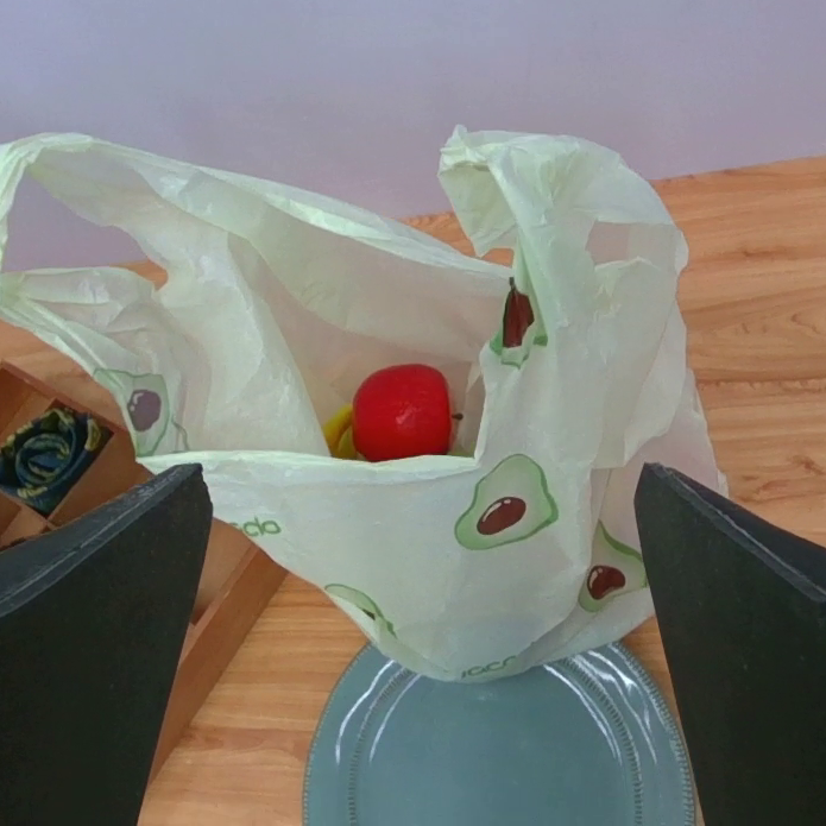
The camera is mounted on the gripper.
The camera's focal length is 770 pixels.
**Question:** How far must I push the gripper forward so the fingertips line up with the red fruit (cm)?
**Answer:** Approx. 23.6 cm

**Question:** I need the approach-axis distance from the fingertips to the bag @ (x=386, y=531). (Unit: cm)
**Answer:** Approx. 8.4 cm

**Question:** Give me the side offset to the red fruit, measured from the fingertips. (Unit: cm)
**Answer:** 1.3 cm left

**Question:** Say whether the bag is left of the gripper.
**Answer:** Yes

